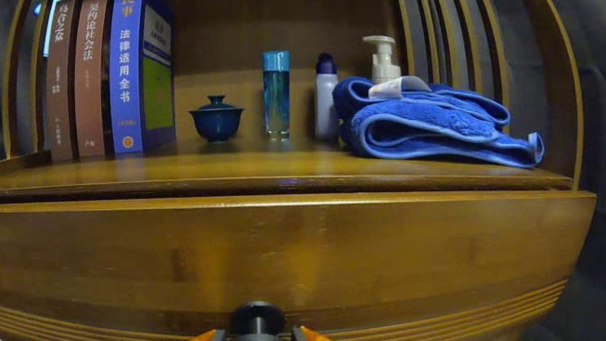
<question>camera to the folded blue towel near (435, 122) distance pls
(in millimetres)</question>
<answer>I'd say 217 millimetres.</answer>
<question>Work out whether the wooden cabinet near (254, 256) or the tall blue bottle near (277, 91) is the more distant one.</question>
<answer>The farther one is the tall blue bottle.</answer>
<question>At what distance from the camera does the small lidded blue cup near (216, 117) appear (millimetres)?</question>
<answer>Depth: 383 millimetres.</answer>
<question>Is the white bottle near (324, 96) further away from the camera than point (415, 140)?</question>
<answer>Yep.</answer>
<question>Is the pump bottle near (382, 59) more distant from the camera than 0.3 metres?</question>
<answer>Yep.</answer>
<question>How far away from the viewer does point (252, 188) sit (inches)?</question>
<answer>6.1 inches or so.</answer>
